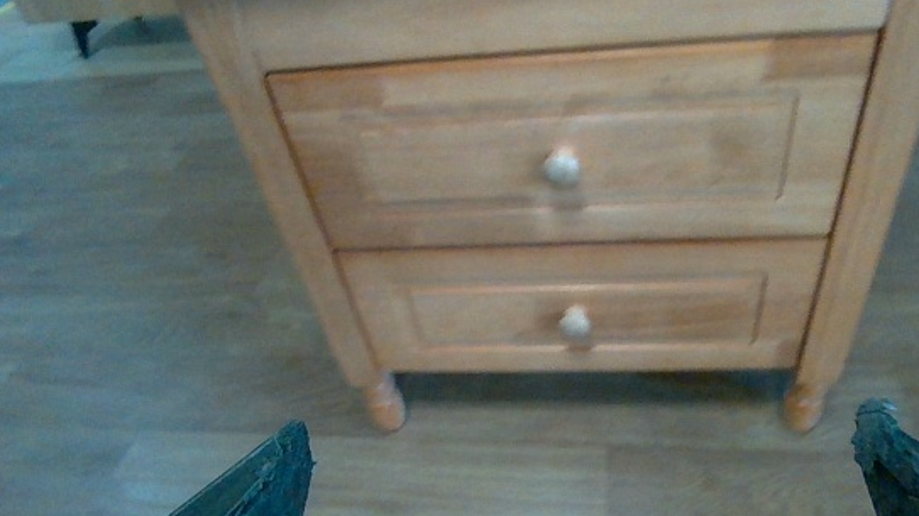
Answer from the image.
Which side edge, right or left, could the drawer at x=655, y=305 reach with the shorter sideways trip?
right
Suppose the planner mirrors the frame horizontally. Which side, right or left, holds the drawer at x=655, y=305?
left
